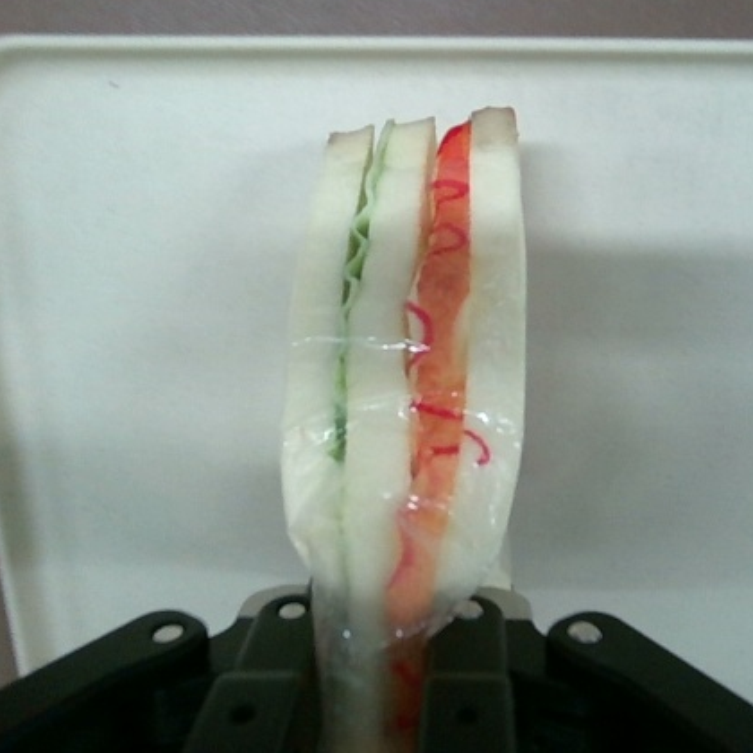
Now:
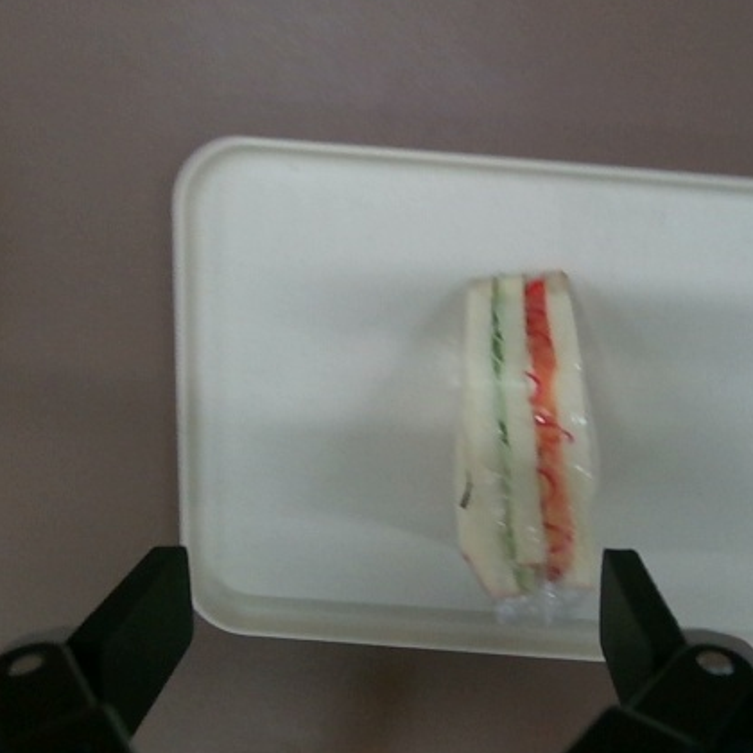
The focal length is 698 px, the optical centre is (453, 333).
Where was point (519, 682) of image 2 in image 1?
out of view
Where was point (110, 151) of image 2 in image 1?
out of view
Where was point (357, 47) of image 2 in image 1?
out of view
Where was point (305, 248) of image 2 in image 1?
[147, 212]
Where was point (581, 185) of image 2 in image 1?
[579, 73]
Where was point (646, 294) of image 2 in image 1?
[694, 245]
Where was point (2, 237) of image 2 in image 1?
out of view
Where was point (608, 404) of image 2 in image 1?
[645, 419]
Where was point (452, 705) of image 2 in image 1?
out of view
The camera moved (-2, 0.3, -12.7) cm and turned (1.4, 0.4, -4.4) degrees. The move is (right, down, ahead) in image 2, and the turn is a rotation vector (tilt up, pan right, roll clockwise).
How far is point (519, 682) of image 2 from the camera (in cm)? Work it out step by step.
Same point in image 1: out of view, so can't triangulate
Depth by eye ≈ 40.2 cm
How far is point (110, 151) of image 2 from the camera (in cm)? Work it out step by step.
Same point in image 1: out of view, so can't triangulate
Depth by eye ≈ 33.2 cm
